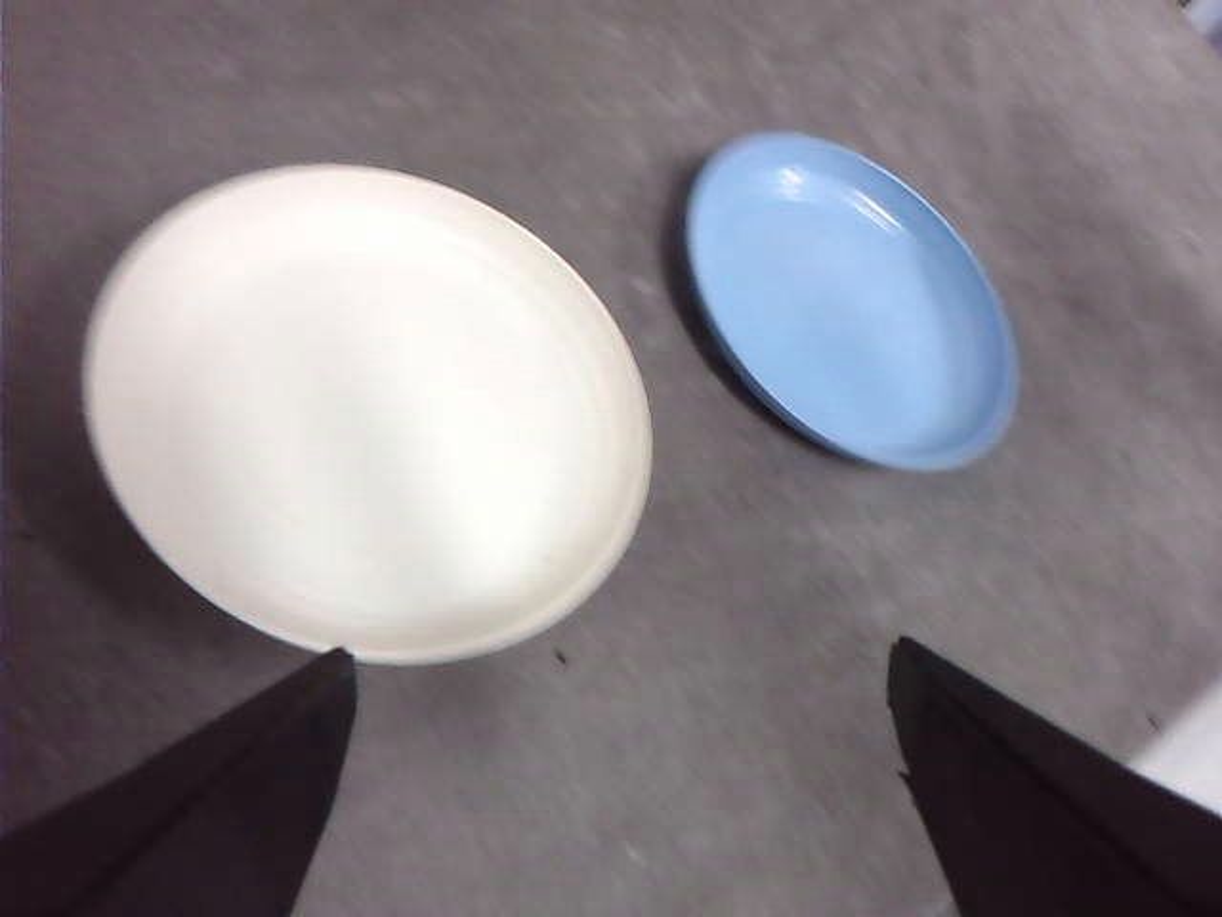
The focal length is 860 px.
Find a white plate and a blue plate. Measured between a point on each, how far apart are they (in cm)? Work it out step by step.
White plate: at (367, 409), depth: about 34.0 cm
Blue plate: at (854, 310), depth: about 48.4 cm
Gap across the image: about 23.7 cm
Depth gap = 48.4 - 34.0 = 14.4 cm
Total distance = sqrt(gap across the image^2 + depth gap^2) = sqrt(23.7^2 + 14.4^2) = 27.7 cm
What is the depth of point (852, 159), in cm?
51.2
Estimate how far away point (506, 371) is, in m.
0.371
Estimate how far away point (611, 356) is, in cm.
37.9
